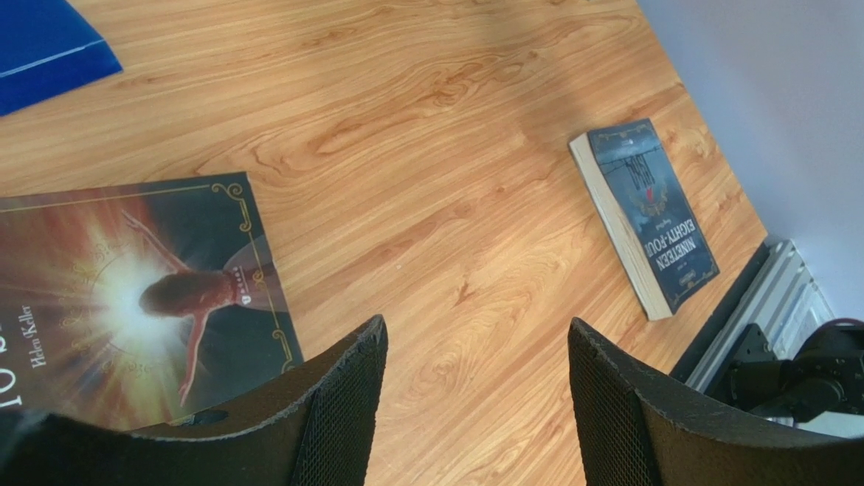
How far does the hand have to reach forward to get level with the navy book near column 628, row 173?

33.8 centimetres

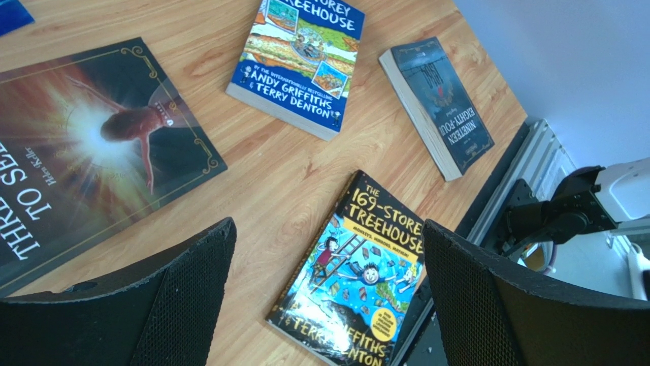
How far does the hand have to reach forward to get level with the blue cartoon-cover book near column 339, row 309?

3.6 centimetres

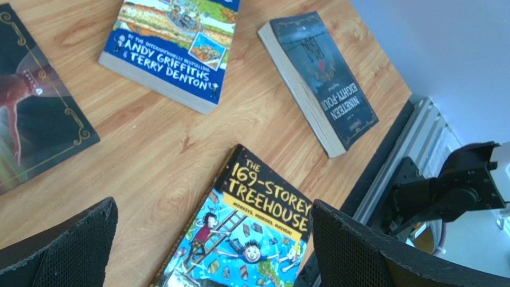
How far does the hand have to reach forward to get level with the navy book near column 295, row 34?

39.0 centimetres

